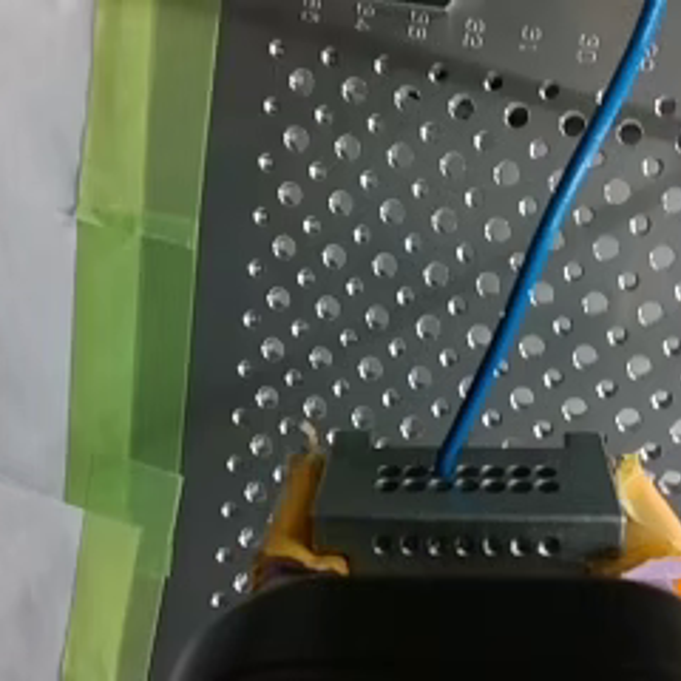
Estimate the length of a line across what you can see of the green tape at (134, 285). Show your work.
Real size ≈ 5.0 cm
Edge pixels: (72, 334), (188, 344)
Apparent size = √((188 - 72)² + (344 - 334)²) = 116 px
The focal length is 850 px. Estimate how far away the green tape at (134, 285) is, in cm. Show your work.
Depth = focal length × real size / apparent size = 850 × 5.0 / 116 = 36.6 cm
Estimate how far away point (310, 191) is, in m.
0.321
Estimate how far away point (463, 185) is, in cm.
31.1
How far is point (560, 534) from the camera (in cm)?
11.3
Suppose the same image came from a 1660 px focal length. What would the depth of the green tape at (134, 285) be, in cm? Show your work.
Depth = focal length × real size / apparent size = 1660 × 5.0 / 116 = 71.6 cm
